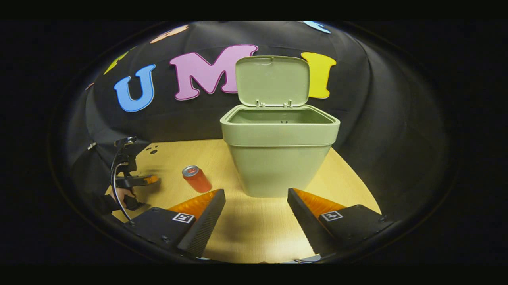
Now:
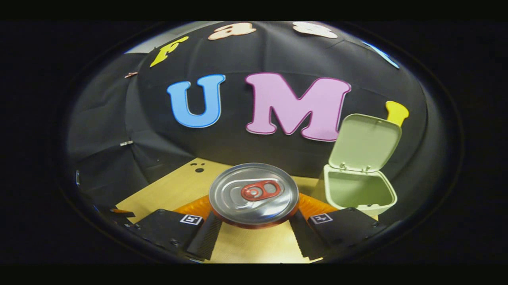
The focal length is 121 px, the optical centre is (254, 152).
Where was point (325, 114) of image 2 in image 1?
hidden
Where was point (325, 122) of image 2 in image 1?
hidden
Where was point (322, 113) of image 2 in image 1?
hidden
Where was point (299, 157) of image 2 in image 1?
hidden
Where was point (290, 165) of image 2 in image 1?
hidden
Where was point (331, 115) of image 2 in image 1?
hidden
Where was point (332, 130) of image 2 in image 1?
hidden
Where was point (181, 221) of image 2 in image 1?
on the gripper
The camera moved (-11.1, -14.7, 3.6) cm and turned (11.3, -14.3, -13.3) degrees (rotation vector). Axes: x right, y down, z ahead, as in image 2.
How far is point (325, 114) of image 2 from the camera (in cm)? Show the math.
Match in image 1: hidden, so can't triangulate
Depth ≈ 35.3 cm
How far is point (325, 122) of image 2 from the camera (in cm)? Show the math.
Match in image 1: hidden, so can't triangulate
Depth ≈ 37.0 cm
